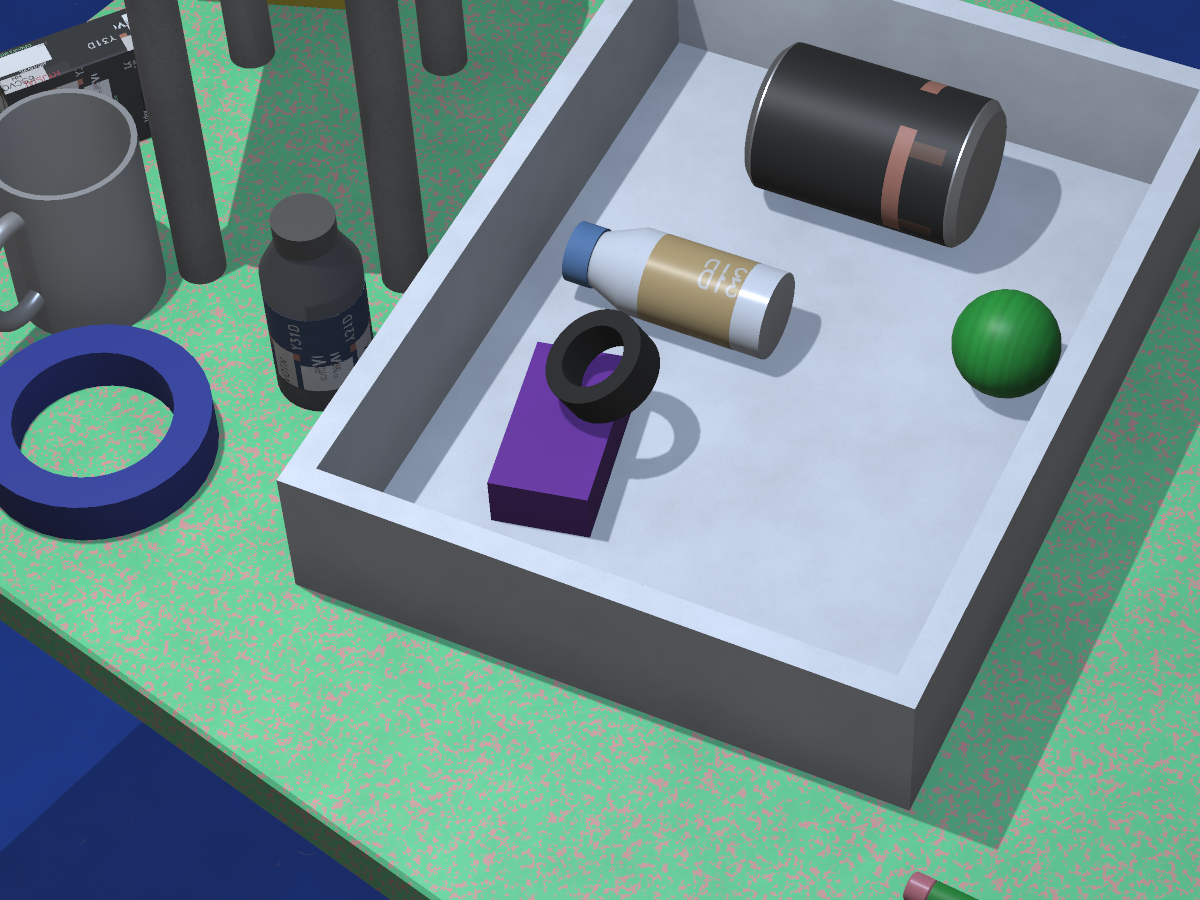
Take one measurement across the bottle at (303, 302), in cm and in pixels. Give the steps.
Actual size: about 4.7 cm
Edges: (265, 309), (366, 293)
Size in pixels = sqrt((366 - 265)^2 + (309 - 293)^2) = 102 px
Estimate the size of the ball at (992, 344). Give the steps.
Actual size: about 5.0 cm
Edges: (952, 344), (1061, 344)
Size in pixels = 1061 - 952 = 109 px
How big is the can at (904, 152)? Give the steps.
Actual size: about 12.5 cm
Edges: (753, 105), (995, 181)
Size in pixels = sqrt((995 - 753)^2 + (181 - 105)^2) = 254 px
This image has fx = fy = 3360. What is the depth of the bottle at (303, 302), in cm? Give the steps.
Distance from the camera = focal length * actual size / size in pixels = 3360 * 4.7 / 102 = 154.8 cm
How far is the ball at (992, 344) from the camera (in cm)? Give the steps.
Distance from the camera = focal length * actual size / size in pixels = 3360 * 5.0 / 109 = 154.1 cm
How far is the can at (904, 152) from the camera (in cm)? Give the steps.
Distance from the camera = focal length * actual size / size in pixels = 3360 * 12.5 / 254 = 165.4 cm
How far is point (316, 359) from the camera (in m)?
1.563
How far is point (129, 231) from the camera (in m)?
1.591
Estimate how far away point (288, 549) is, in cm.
154.0
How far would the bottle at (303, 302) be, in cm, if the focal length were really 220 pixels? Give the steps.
Distance from the camera = focal length * actual size / size in pixels = 220 * 4.7 / 102 = 10.1 cm
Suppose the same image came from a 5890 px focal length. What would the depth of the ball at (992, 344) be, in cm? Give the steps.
Distance from the camera = focal length * actual size / size in pixels = 5890 * 5.0 / 109 = 270.2 cm
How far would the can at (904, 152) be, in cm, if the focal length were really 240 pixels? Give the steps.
Distance from the camera = focal length * actual size / size in pixels = 240 * 12.5 / 254 = 11.8 cm
